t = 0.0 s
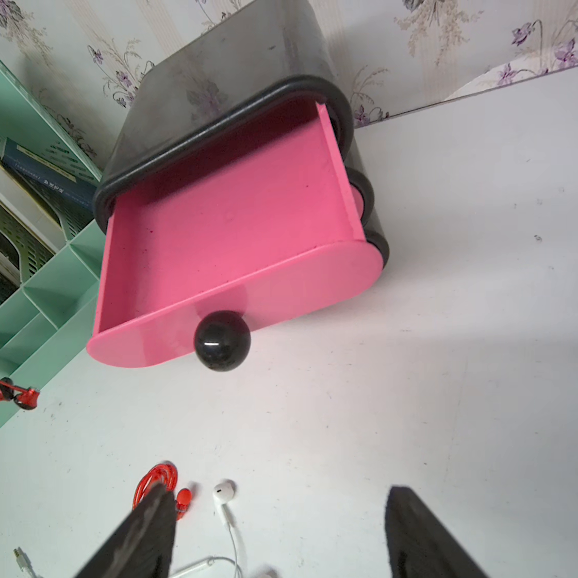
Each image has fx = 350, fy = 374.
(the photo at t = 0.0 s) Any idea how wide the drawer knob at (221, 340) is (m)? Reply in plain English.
My estimate is 0.030 m.
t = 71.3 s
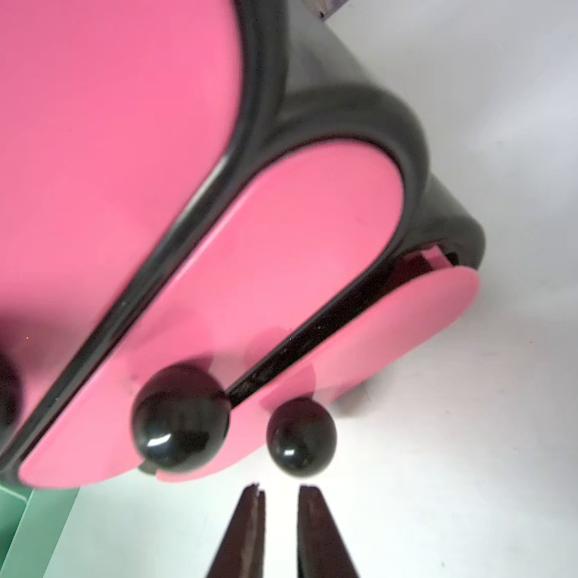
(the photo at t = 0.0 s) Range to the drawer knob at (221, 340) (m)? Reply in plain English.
0.181 m from the camera.
